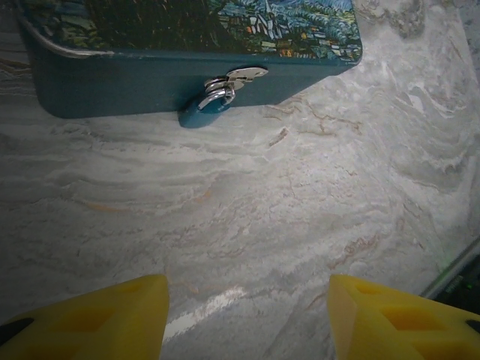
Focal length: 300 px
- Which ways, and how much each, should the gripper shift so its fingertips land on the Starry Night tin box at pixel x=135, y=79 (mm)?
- 48mm to the left / 57mm up / 61mm forward
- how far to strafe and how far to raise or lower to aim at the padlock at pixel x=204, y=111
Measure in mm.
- 26mm to the left / 34mm up
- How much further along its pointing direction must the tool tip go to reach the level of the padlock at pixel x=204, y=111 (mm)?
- 104mm
